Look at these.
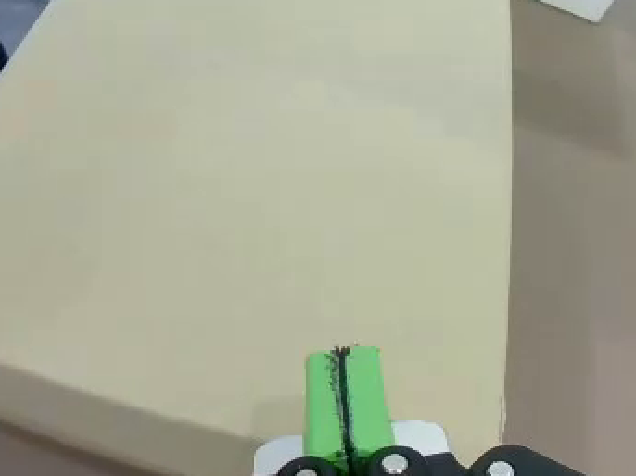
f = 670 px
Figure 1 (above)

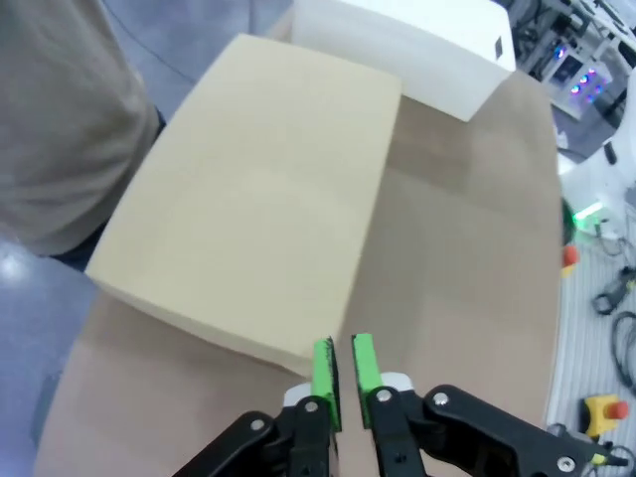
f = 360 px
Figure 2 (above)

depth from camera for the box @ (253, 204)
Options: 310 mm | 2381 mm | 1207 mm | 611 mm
310 mm
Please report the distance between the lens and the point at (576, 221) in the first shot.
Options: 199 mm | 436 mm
436 mm
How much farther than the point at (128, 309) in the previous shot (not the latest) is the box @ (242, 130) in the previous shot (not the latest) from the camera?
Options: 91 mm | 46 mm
46 mm
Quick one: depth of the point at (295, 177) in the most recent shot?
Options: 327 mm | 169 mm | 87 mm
327 mm
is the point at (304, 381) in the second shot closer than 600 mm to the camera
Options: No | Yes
Yes
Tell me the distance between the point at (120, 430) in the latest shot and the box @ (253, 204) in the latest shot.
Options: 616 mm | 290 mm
290 mm
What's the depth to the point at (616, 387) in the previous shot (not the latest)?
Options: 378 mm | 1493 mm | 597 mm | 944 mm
378 mm
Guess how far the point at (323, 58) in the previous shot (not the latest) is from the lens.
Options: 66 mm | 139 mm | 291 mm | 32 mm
291 mm
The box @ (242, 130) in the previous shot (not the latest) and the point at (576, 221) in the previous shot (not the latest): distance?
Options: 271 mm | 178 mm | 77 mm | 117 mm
271 mm
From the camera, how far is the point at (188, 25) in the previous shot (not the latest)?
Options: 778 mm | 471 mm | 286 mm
286 mm
